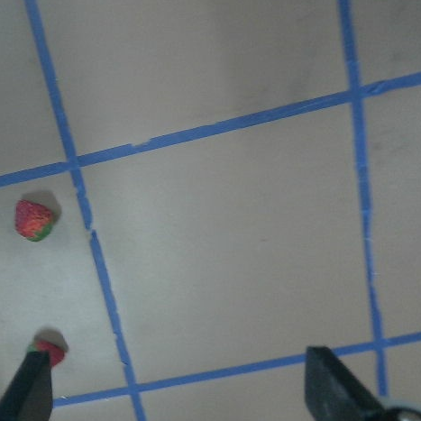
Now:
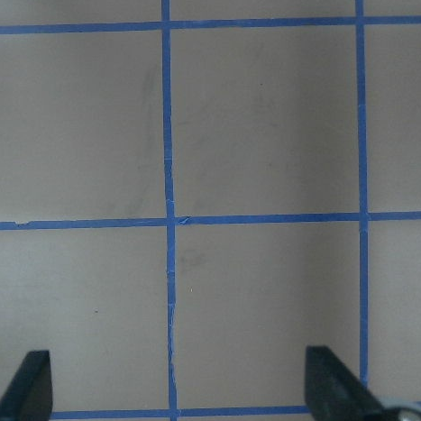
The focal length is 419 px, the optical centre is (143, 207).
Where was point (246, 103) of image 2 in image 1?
out of view
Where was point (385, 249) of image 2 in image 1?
out of view
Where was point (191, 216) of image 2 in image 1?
[387, 80]
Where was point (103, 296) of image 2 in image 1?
[269, 219]
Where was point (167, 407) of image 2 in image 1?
[370, 339]
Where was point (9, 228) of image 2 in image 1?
[124, 154]
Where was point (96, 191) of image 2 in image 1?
[237, 74]
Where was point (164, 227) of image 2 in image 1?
[347, 105]
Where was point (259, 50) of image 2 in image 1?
out of view
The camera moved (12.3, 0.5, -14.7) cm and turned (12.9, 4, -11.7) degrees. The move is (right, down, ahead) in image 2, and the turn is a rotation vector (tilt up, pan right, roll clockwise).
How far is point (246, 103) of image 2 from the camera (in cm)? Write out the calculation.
In image 1: out of view, so can't triangulate
Depth ≈ 50.7 cm
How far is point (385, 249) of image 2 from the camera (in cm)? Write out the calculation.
In image 1: out of view, so can't triangulate
Depth ≈ 51.0 cm
